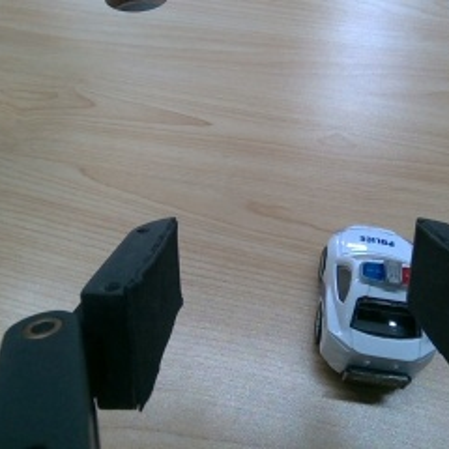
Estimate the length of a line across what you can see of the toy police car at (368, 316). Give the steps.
Real size ≈ 6.2 cm
Endpoints: (348, 229), (384, 384)
Apparent size = √((384 - 348)² + (384 - 229)²) = 159 px
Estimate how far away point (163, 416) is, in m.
0.145
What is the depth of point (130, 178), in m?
0.209
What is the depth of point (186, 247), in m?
0.187
